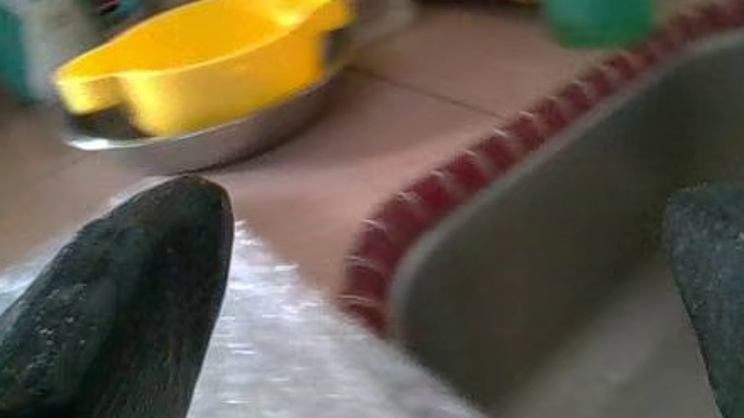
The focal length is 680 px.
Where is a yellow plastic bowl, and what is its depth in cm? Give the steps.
Pixel: (230, 60)
Edge pixels: (65, 103), (351, 21)
Span in pixels = √((351 − 65)² + (103 − 21)²) = 298 px
Real span ≈ 13.9 cm
Distance = focal length × real span / span in pixels = 680 × 13.9 / 298 = 31.7 cm
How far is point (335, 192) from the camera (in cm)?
29.5
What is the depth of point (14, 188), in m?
0.377
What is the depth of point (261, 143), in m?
0.323
